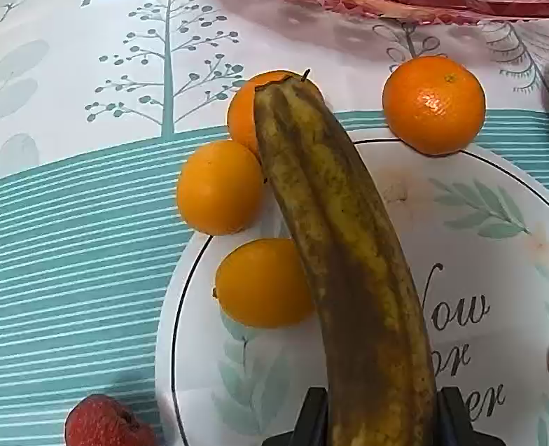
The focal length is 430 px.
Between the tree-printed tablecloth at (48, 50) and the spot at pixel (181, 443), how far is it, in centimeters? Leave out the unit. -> 23.6
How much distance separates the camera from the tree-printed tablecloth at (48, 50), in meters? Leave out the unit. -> 0.230
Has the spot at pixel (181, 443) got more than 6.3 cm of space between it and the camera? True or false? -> true
